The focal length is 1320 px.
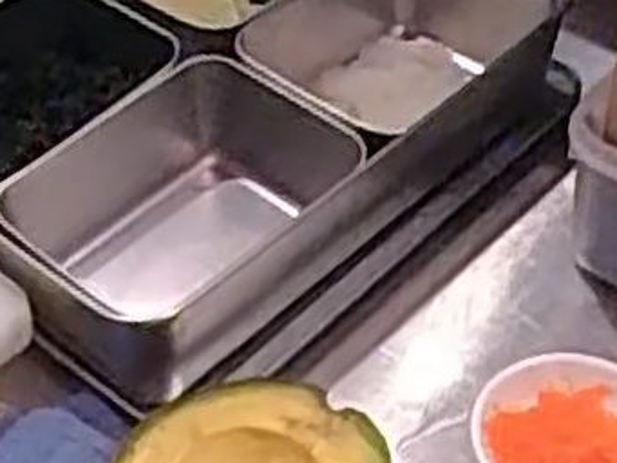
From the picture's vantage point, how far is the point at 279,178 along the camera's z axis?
0.60 metres

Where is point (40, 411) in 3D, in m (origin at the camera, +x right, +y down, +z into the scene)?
(-0.107, 0.072, 0.518)

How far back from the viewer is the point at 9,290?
0.52 meters

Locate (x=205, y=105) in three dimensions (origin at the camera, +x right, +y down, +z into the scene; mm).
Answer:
(-47, -57, 600)

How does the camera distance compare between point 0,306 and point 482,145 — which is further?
point 482,145

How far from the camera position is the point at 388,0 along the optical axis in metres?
0.70

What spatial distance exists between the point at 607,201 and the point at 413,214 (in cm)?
8.4

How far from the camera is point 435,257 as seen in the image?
1.925 ft

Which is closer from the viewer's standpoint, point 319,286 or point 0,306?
point 0,306

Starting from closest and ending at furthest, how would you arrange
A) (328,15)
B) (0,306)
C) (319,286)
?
(0,306) < (319,286) < (328,15)

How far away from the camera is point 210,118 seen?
1.978 feet

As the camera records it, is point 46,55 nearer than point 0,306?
No

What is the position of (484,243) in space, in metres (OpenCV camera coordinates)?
(0.078, 0.005, 0.595)

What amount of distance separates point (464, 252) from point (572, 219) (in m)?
0.05

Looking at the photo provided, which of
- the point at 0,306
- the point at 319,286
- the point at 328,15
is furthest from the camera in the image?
the point at 328,15

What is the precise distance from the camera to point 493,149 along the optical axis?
620 mm

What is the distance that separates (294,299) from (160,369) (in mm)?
73

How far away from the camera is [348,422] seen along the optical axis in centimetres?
47.3

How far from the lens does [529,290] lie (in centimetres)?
57.8

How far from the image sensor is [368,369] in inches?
21.48

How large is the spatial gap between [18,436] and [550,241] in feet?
0.81

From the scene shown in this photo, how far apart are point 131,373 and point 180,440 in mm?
72

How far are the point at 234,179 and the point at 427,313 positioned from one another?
11.3cm
